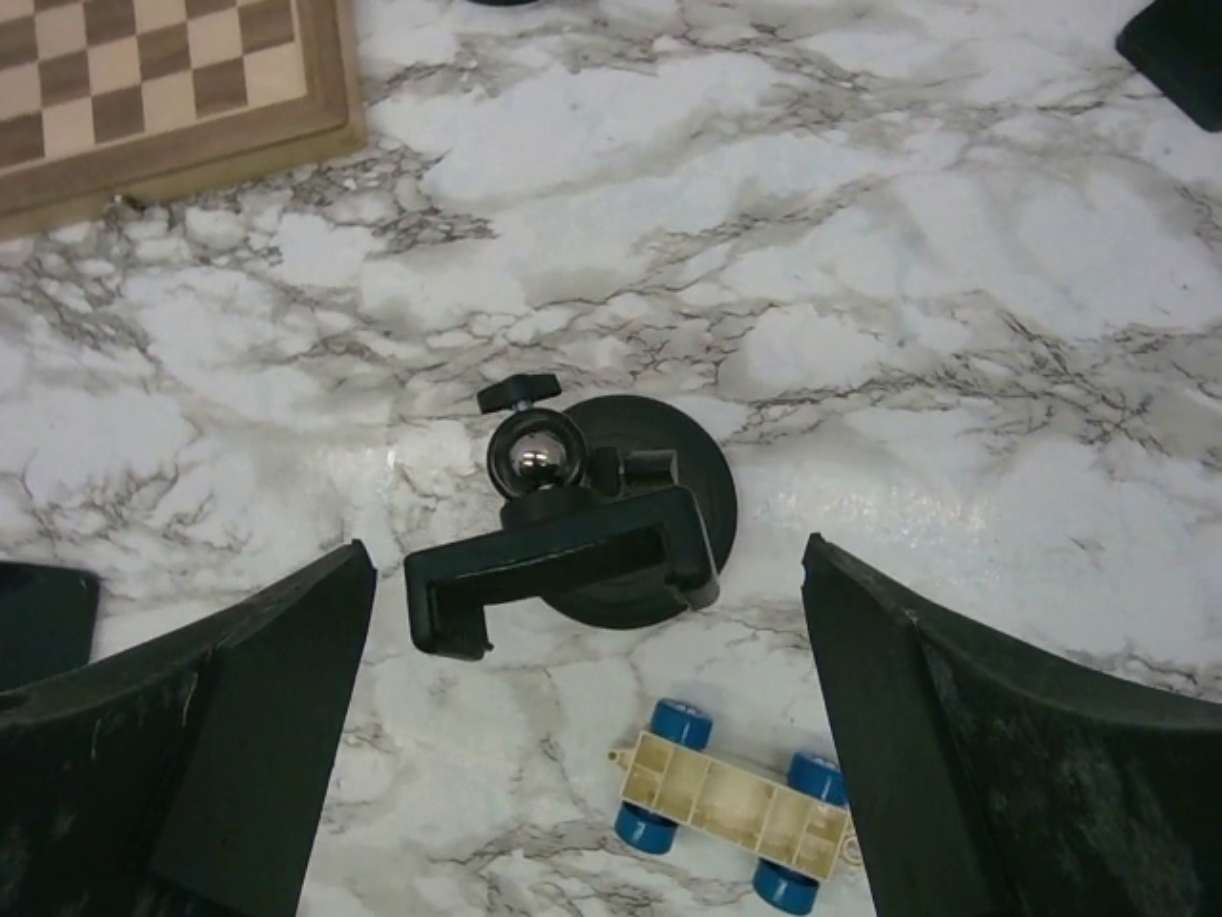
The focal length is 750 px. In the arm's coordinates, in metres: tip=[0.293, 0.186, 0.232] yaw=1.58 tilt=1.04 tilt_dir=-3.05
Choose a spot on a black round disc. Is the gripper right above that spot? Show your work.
Black round disc: pixel (625, 421)
Spot straight below the gripper: (606, 565)
Offset right in the picture ≈ -0.017 m (measured in the arm's xy plane; from this camera angle, the point appears right of the landing spot)
Offset up in the picture ≈ 0.075 m
Picture right, in the arm's axes = (cos(yaw), sin(yaw)) = (cos(1.58), sin(1.58)) = (-0.009, 1.000)
Picture up, in the arm's axes = (-sin(yaw), cos(yaw)) = (-1.000, -0.009)
Move = offset right × picture right + offset up × picture up = -0.017 × (-0.009, 1.000) + 0.075 × (-1.000, -0.009) = (-0.075, -0.018) m
New position = tip + move = (0.293, 0.186) + (-0.075, -0.018) = (0.218, 0.168) m
Distance to move = √((-0.075)² + (-0.018)²) = 0.077 m
Lined up (within 0.02 m)? 0.077 ≥ 0.02, so no
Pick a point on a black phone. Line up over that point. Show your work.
Black phone: pixel (1173, 39)
Spot straight below the gripper: (606, 565)
Offset right in the picture ≈ 0.250 m
Offset up in the picture ≈ 0.252 m
Picture right, in the arm's axes = (cos(yaw), sin(yaw)) = (cos(1.58), sin(1.58)) = (-0.009, 1.000)
Picture up, in the arm's axes = (-sin(yaw), cos(yaw)) = (-1.000, -0.009)
Move = offset right × picture right + offset up × picture up = 0.250 × (-0.009, 1.000) + 0.252 × (-1.000, -0.009) = (-0.254, 0.248) m
New position = tip + move = (0.293, 0.186) + (-0.254, 0.248) = (0.039, 0.434) m
Distance to move = √((-0.254)² + 0.248²) = 0.355 m
Lined up already (within 0.02 m)? 0.355 ≥ 0.02, so no
